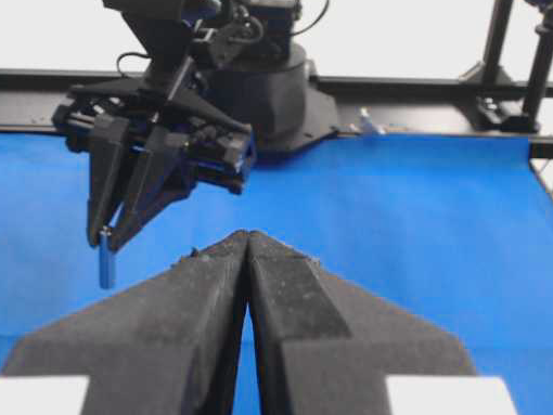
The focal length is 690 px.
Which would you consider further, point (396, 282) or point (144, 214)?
point (396, 282)

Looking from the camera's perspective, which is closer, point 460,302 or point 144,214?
point 144,214

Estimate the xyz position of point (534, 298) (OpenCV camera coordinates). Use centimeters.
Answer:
(20.9, 7.4, 57.1)

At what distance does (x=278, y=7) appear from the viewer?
25.17 inches

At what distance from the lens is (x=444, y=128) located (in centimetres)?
80.8

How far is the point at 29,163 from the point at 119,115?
0.313 metres

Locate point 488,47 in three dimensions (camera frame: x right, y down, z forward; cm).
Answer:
(26.9, -20.4, 89.5)

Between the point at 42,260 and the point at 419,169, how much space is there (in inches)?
15.42

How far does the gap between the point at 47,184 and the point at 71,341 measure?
637 millimetres

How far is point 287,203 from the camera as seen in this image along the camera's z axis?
66.2 cm

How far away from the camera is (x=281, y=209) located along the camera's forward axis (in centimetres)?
65.2

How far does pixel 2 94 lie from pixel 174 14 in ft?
1.661

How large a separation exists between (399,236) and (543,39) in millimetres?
337

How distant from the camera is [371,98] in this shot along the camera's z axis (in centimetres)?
87.3

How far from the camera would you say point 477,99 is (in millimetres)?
877

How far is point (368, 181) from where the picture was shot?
0.703 metres

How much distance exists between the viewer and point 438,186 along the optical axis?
706 mm

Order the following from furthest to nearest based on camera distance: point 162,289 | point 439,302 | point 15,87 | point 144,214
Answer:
point 15,87 > point 439,302 > point 144,214 > point 162,289

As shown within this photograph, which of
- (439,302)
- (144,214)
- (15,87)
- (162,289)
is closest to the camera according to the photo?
(162,289)

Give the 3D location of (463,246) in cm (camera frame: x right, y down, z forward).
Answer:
(16.6, 3.5, 62.3)

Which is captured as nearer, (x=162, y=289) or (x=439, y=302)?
(x=162, y=289)

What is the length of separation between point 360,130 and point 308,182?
0.119m

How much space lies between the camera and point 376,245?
2.014 ft
